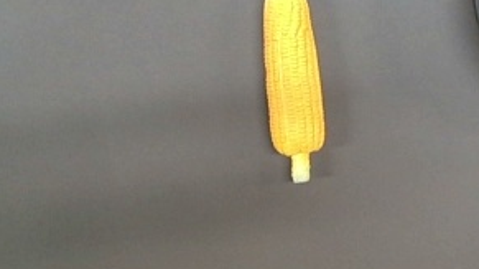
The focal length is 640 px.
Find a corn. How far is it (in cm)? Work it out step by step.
Location: (295, 80)
Edges: (264, 71), (320, 66)
Size in pixels = sqrt((320 - 264)**2 + (71 - 66)**2) = 56 px
Real size ~ 5.0 cm
Distance from the camera = focal length * real size / size in pixels = 640 * 5.0 / 56 = 57.1 cm
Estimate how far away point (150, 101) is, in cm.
61.8
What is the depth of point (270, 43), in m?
0.573
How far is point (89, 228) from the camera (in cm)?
63.8
